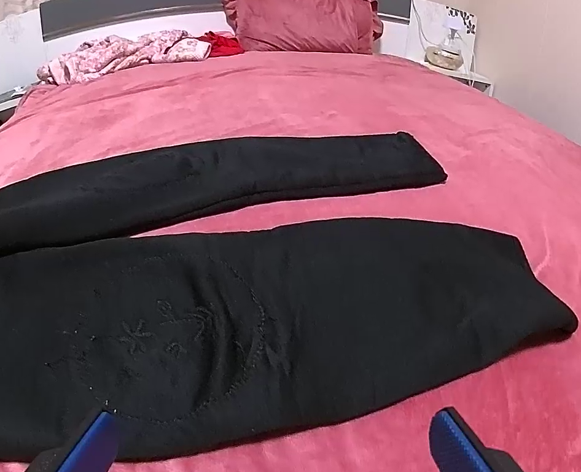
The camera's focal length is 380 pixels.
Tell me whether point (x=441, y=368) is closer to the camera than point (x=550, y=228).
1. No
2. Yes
2
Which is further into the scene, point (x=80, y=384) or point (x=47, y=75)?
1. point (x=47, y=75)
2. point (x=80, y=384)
1
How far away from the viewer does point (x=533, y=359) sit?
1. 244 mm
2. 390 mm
1
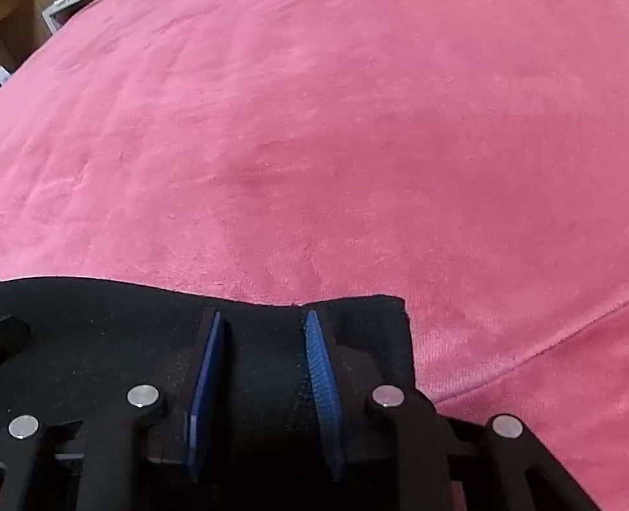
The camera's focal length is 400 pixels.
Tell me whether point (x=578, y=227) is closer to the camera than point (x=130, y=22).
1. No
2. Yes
2
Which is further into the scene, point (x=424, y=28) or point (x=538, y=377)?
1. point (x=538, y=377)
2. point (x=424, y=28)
2
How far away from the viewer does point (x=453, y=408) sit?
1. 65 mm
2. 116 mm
2
